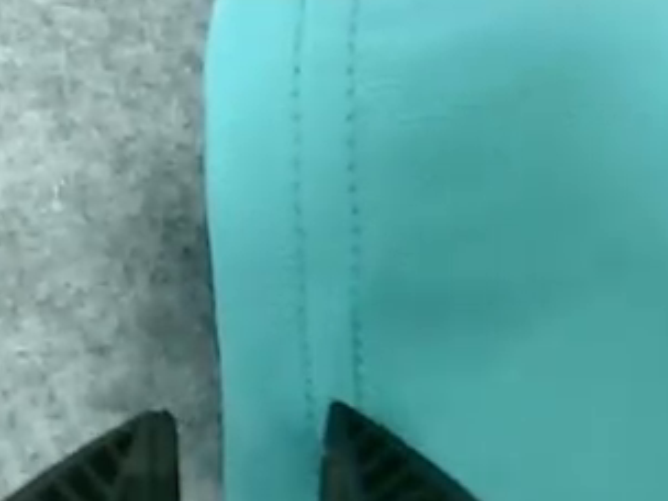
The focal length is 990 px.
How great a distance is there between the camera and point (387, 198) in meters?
0.125

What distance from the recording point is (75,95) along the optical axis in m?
0.130

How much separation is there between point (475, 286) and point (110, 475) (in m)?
0.050

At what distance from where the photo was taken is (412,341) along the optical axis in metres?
0.127

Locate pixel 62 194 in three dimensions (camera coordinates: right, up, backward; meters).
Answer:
(-0.036, 0.008, -0.130)

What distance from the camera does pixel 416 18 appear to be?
12.4 centimetres

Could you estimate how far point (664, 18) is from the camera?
12.4 centimetres

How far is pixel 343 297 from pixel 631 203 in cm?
3.6

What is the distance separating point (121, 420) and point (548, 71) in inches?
2.77

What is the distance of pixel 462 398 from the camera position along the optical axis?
12.7 cm

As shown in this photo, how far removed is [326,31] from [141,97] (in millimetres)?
26

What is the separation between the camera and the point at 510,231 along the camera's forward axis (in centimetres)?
12.5

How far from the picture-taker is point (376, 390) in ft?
0.416

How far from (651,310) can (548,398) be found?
1.6cm

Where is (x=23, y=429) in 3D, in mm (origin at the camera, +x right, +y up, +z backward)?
(-42, -24, -130)

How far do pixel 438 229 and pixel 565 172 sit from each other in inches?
0.66

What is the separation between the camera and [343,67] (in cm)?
12.3

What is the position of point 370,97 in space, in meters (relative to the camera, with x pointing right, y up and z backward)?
(0.004, 0.019, -0.124)
